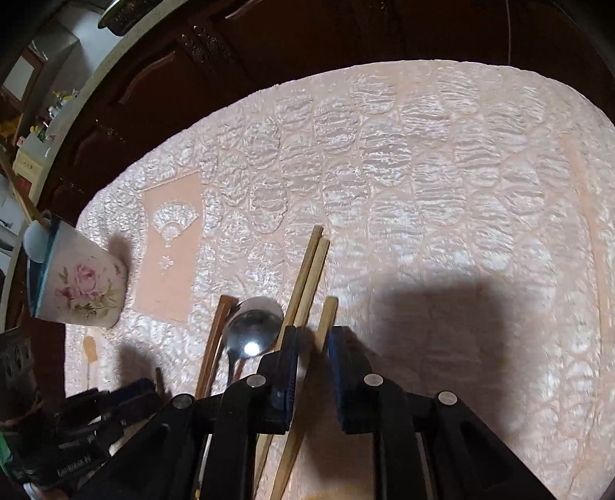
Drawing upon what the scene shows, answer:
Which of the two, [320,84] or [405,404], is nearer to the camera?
[405,404]

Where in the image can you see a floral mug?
(80, 285)

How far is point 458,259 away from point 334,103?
0.122m

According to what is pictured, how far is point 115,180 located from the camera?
257 millimetres

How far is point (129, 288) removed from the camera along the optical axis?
0.219 meters

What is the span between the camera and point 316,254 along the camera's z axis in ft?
0.473

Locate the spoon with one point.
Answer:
[254, 332]

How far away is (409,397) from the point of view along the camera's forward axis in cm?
6.7

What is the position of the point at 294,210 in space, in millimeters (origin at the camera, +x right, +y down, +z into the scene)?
(-9, -26, 157)

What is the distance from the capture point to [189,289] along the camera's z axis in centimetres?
17.5

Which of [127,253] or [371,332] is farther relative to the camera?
[127,253]

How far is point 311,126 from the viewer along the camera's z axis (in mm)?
147

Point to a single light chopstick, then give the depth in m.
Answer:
(328, 313), 0.127 m

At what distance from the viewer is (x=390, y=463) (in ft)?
0.125

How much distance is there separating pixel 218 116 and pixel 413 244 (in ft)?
0.601

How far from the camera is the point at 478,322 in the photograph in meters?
0.096

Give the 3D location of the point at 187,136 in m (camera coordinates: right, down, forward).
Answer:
(-0.112, -0.110, 0.190)

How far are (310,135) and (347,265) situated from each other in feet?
0.291

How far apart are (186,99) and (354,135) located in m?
0.630

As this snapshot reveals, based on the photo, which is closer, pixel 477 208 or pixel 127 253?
pixel 477 208
